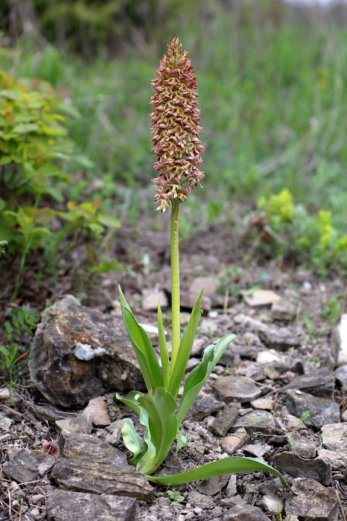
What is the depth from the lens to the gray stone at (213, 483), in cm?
80.6
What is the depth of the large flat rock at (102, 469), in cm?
79.0
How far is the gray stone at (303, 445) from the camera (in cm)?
83.1
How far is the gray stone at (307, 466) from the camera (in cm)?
80.6
